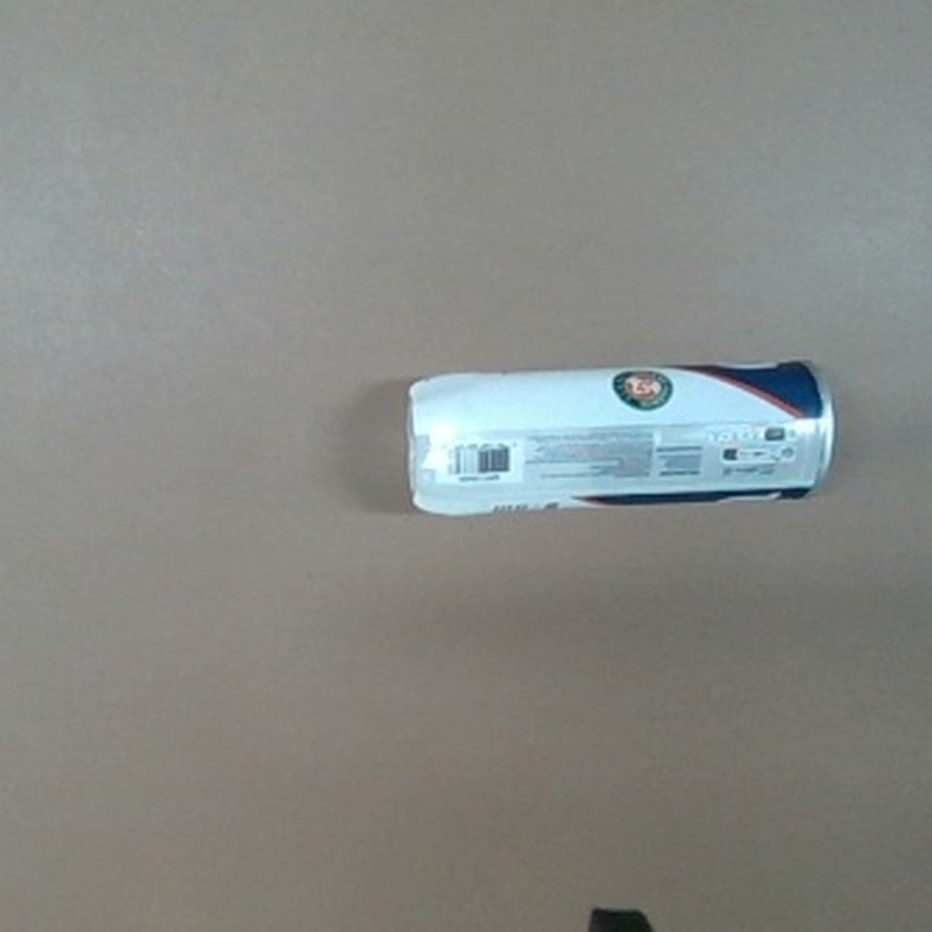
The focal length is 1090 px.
**Question:** How far should the jaws open to grab the can?
(1) 10 centimetres
(2) 7 centimetres
**Answer:** (2) 7 centimetres

**Question:** For this image, determine the depth of the can.
(1) 19 centimetres
(2) 27 centimetres
(3) 38 centimetres
(4) 54 centimetres
**Answer:** (4) 54 centimetres

**Question:** What length does the can have?
(1) 14 centimetres
(2) 21 centimetres
**Answer:** (2) 21 centimetres

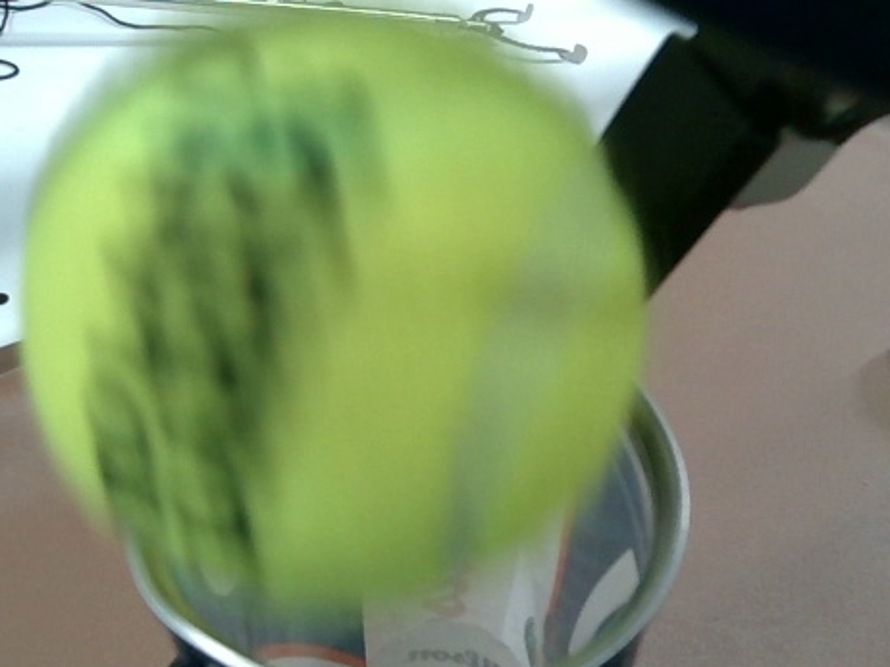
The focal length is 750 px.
**Question:** How far should the jaws open to grab the yellow-green tennis ball located at (334,292)?
(1) 15 centimetres
(2) 7 centimetres
(3) 4 centimetres
(4) 30 centimetres
**Answer:** (2) 7 centimetres

**Question:** For this image, determine the depth of the yellow-green tennis ball located at (334,292).
(1) 16 centimetres
(2) 8 centimetres
**Answer:** (2) 8 centimetres

